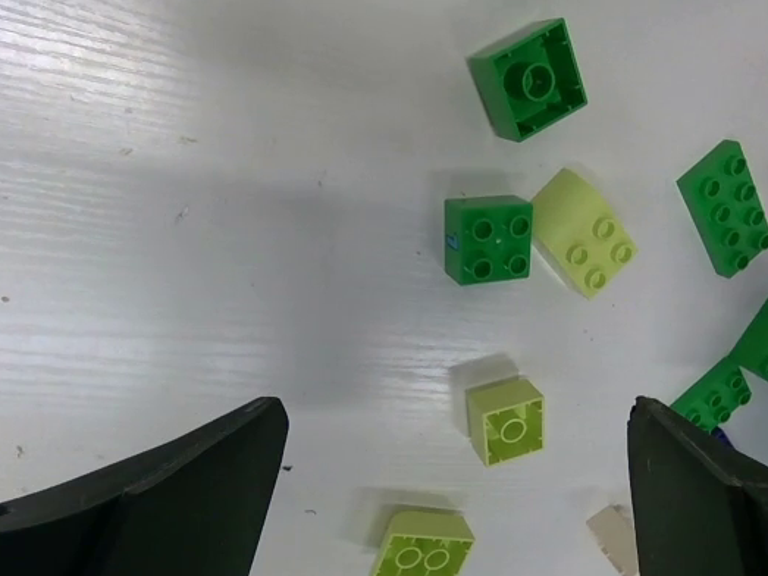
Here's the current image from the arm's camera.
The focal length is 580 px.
Determine whether the lime brick at [582, 238] lies to the right or left of the gripper in image coordinates.

right

Should the gripper move right or left so that it ends up farther from the dark green lego at [526, 74]?

left

Toward the lime brick at [582, 238] in the image: is the dark green lego at [526, 74] moved up or down?

down

